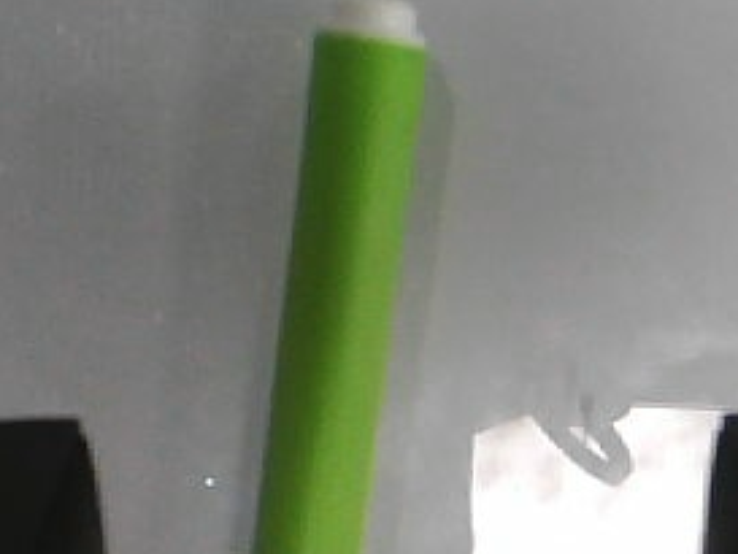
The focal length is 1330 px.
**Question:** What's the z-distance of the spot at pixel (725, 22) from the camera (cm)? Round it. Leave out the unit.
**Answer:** 20

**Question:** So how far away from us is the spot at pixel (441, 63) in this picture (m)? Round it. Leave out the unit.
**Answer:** 0.20

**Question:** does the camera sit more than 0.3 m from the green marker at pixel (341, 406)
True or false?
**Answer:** false

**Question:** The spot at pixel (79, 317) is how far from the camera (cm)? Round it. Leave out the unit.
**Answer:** 20

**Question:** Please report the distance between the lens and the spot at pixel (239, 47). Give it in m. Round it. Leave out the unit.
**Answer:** 0.20

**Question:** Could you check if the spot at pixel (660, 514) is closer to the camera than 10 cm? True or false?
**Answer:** false

